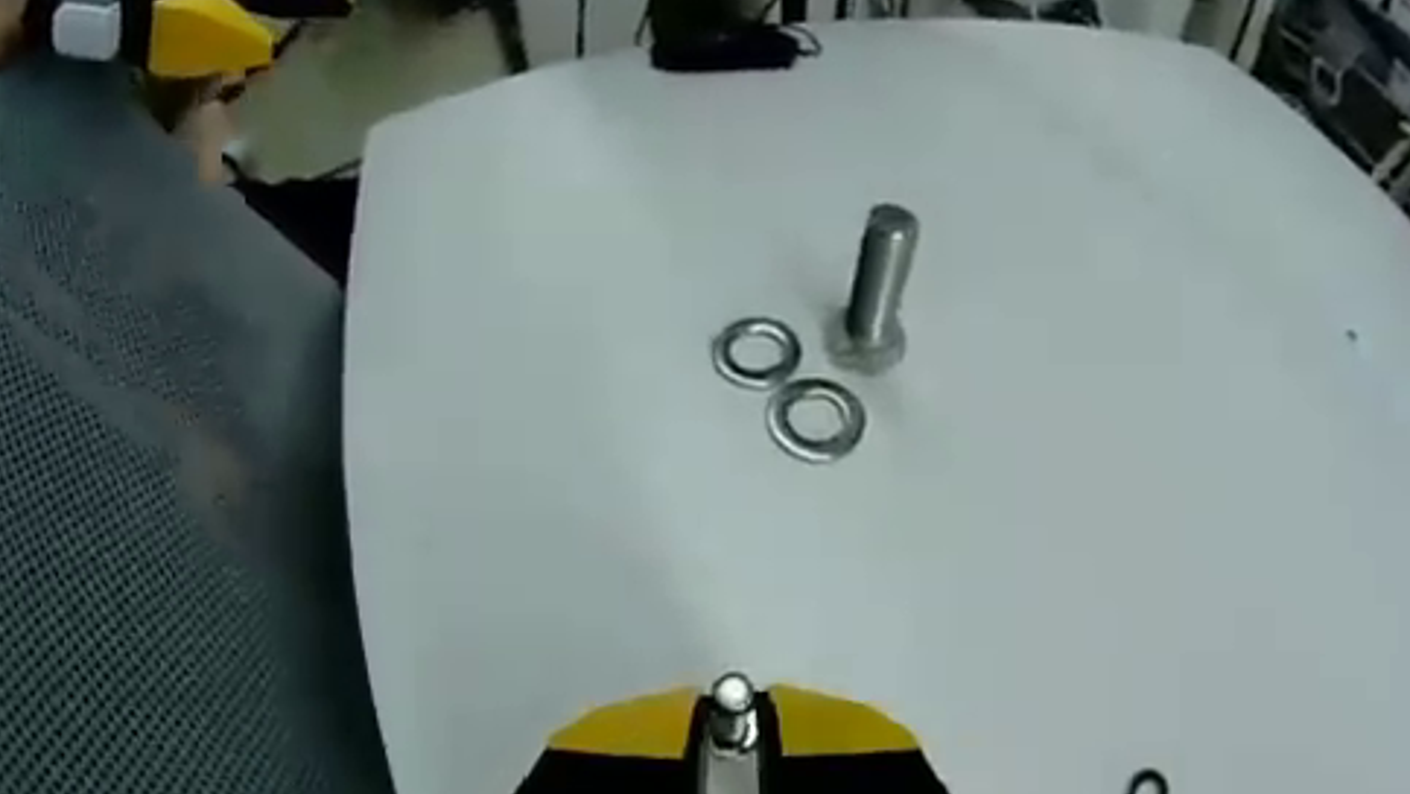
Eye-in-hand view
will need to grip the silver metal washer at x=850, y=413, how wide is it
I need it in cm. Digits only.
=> 3.7
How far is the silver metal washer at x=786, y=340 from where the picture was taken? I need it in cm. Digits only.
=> 25.5
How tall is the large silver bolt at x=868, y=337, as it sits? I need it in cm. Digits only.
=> 6.9
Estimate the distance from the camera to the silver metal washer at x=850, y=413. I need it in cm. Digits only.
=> 23.3
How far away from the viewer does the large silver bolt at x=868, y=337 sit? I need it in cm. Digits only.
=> 23.4
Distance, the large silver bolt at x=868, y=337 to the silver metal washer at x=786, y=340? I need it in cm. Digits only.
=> 3.7
